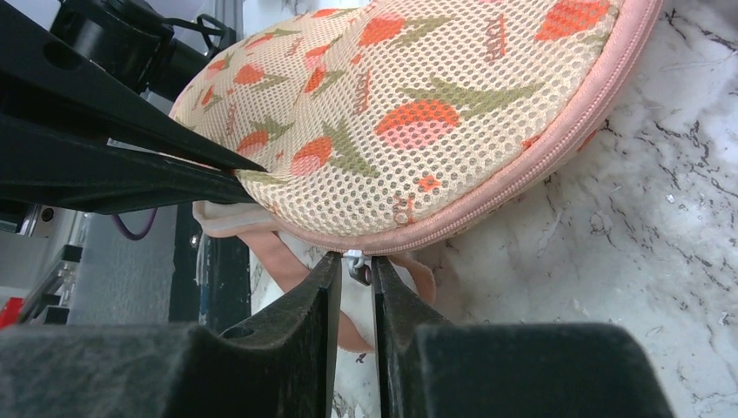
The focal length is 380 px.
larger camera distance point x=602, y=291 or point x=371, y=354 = point x=371, y=354
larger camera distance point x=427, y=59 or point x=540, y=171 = point x=427, y=59
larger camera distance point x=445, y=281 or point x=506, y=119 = point x=445, y=281
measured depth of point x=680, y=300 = 11 cm
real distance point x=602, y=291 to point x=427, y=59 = 10 cm
